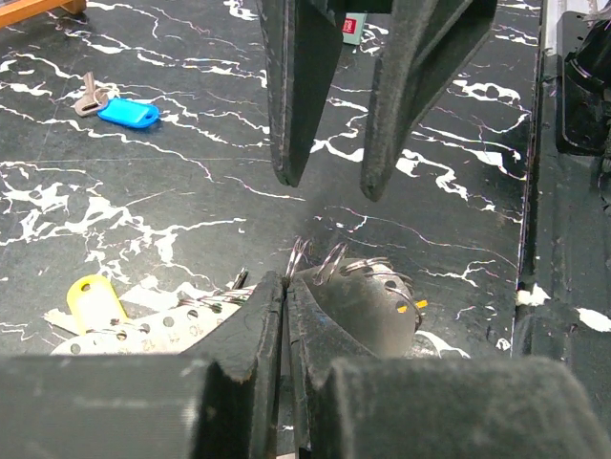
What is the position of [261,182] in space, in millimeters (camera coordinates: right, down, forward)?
(-28, -30, 262)

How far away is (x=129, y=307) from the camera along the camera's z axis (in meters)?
0.207

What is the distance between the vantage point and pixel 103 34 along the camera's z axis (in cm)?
35.0

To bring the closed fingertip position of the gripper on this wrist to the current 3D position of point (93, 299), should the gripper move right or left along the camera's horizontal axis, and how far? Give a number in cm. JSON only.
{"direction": "left", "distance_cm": 10.1}

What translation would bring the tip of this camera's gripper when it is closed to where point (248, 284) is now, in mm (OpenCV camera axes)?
(-23, 10, 71)

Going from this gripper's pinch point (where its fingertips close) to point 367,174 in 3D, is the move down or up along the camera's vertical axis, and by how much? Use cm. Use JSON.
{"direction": "up", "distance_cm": 3.5}

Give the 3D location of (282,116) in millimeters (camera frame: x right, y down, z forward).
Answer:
(-7, -34, 124)

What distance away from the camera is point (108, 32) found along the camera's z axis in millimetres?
351

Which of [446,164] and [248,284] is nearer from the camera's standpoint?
[248,284]

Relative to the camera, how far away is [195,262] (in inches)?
8.86

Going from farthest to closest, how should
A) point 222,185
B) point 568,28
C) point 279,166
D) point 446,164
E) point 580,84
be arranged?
point 568,28 → point 580,84 → point 446,164 → point 222,185 → point 279,166

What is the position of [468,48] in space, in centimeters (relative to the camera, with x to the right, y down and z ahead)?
(5.4, -6.0, 13.9)

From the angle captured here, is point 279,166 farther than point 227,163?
No

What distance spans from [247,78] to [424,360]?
322 mm

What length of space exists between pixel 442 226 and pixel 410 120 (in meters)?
0.139

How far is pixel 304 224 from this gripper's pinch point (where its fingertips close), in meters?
0.099

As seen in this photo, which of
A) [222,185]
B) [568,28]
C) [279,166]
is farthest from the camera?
[568,28]

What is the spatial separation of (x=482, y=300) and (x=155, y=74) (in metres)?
0.284

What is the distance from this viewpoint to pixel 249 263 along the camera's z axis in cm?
22.7

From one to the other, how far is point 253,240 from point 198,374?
0.203m

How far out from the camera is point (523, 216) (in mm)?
260

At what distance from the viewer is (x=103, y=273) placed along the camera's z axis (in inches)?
8.57

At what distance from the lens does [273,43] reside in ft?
0.388

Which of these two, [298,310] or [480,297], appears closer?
[298,310]

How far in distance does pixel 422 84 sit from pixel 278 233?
129mm

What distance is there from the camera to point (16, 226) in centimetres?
23.1

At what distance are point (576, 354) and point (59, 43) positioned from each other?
1.404 ft
